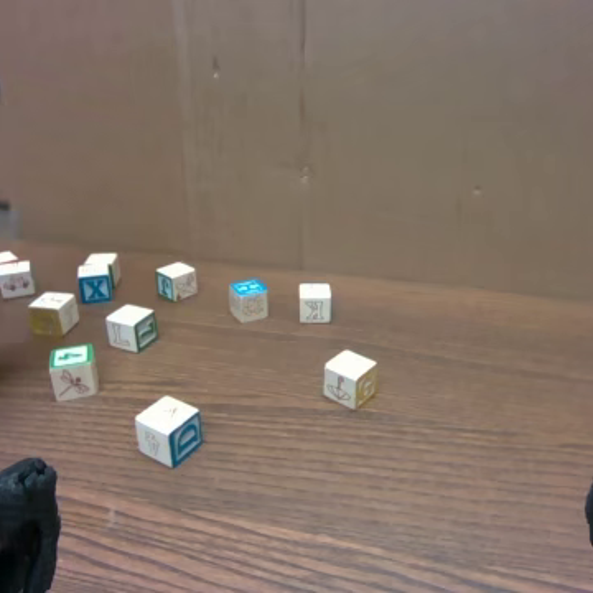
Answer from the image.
Prompt: Please estimate how far the white cube near (132, 322) lies ahead of the gripper tips along its pointing axis. Use millimetres. A rough figure will do.
Response: 340 mm

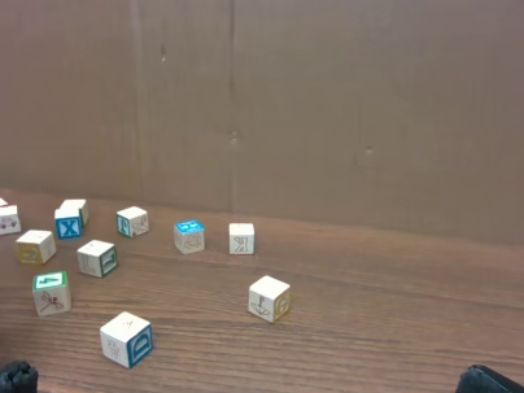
Prompt: Please estimate how far the pale cube near (51, 289) lies ahead of the gripper tips along its pointing axis. Use millimetres. A rough figure will do.
Response: 268 mm

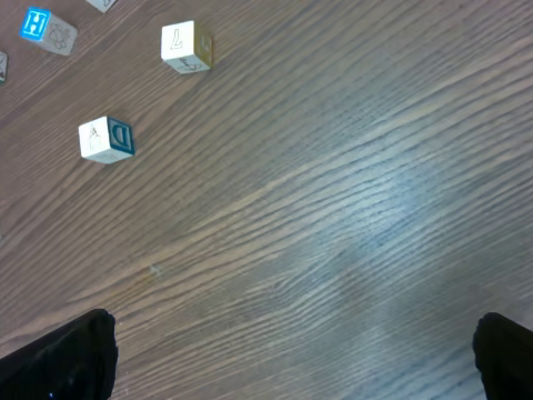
Prompt: Please estimate how far the white cube near (187, 40) lies ahead of the gripper tips along its pointing axis. Use millimetres. A rough figure will do.
Response: 245 mm

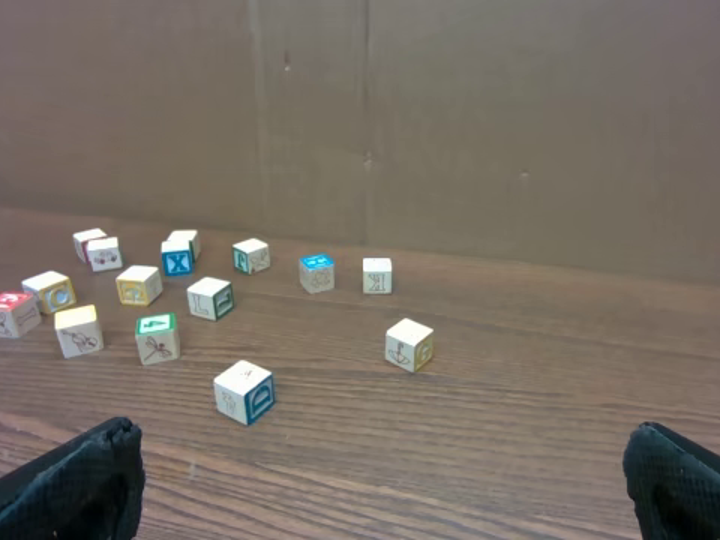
Prompt: Please estimate how far the white cube near (77, 321) lies ahead of the gripper tips along its pointing axis. Use millimetres. A rough figure will do.
Response: 279 mm

